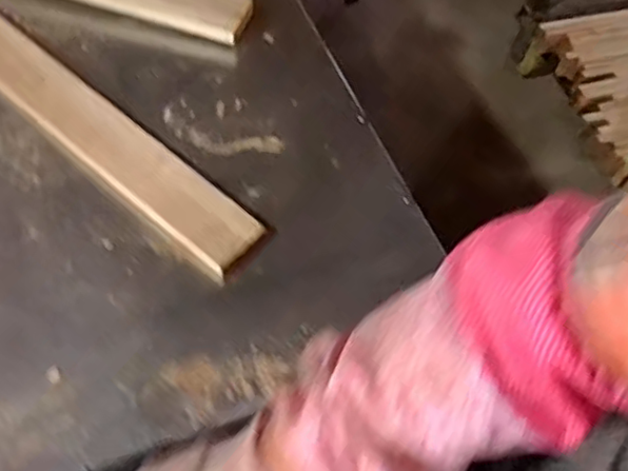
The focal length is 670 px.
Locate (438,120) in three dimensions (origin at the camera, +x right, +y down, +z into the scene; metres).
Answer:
(0.353, -0.325, 1.896)

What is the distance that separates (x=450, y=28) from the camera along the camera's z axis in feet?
6.336

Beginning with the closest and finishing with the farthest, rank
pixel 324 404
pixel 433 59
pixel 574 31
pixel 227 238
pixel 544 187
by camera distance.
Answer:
1. pixel 324 404
2. pixel 227 238
3. pixel 574 31
4. pixel 544 187
5. pixel 433 59

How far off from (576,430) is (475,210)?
149.7 centimetres

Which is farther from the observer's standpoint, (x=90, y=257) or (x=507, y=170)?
(x=507, y=170)

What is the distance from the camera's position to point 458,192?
1.865 m

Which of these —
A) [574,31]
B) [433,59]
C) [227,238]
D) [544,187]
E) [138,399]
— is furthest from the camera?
[433,59]

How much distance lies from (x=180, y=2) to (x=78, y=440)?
49.8 cm

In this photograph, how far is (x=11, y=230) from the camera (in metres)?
0.640

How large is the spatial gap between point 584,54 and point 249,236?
1170 millimetres

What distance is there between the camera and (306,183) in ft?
2.254

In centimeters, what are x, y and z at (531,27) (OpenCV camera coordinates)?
(52.4, -50.0, 160.3)

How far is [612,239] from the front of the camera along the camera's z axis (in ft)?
0.913

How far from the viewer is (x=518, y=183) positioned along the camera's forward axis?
5.799 feet

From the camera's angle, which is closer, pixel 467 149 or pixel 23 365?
pixel 23 365

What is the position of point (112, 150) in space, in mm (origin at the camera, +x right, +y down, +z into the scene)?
(-204, -86, 679)

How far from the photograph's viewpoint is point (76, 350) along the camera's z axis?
579 millimetres

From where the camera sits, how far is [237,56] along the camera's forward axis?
0.776 m

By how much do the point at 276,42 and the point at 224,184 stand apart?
0.713 ft

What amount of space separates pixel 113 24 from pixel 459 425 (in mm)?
649

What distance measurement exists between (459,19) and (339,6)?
1.153 feet

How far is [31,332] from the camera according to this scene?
0.583 metres

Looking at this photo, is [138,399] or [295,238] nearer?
[138,399]
